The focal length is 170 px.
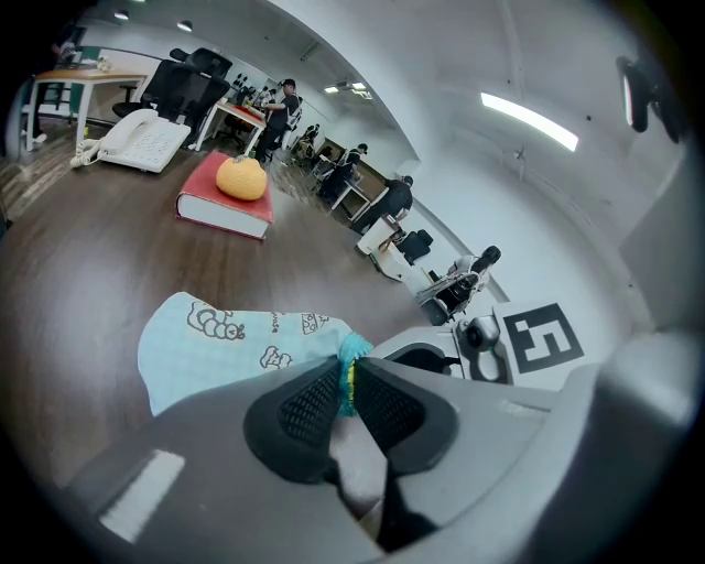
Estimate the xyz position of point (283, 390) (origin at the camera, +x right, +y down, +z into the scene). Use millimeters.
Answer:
(-29, 51, 63)

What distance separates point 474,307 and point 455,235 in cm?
128.6

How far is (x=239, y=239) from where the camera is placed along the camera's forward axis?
27.6cm

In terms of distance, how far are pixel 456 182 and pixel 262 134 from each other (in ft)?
11.728

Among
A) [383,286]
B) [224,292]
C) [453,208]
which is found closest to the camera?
[224,292]

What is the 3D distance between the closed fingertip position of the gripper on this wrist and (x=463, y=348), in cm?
9.7

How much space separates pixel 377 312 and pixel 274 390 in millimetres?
411

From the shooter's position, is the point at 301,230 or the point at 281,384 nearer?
the point at 281,384

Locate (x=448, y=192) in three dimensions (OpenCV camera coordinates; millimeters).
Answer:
(1921, -1643, 2634)

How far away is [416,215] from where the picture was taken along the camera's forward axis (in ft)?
10.139

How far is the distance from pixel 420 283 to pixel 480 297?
1.055 m

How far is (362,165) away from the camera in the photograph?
393.5cm

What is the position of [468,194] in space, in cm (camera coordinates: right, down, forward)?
(219.2, -152.8, 240.2)

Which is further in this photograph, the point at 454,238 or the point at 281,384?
the point at 454,238

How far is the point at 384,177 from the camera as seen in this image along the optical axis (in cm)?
353.0

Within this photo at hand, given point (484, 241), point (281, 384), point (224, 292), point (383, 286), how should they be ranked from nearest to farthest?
point (281, 384), point (224, 292), point (383, 286), point (484, 241)

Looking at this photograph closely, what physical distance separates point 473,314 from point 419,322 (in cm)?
245.8

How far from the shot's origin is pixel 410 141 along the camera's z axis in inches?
99.06

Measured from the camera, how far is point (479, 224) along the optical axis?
2286 millimetres

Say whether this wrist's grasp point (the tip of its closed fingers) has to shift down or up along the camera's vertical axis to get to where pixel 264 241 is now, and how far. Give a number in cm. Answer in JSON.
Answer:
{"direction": "up", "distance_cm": 13.1}

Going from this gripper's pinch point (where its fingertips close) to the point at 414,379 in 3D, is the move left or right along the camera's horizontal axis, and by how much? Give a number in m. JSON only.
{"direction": "right", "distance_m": 0.026}

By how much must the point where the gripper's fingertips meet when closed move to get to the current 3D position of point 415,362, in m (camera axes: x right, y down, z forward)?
(0.062, 0.033, 0.041)

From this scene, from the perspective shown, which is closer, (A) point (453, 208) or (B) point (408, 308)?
(B) point (408, 308)

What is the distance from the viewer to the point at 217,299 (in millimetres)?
184

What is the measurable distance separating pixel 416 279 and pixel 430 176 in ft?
7.072

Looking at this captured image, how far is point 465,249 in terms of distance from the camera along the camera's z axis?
2.463 metres

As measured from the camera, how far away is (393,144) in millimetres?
3392
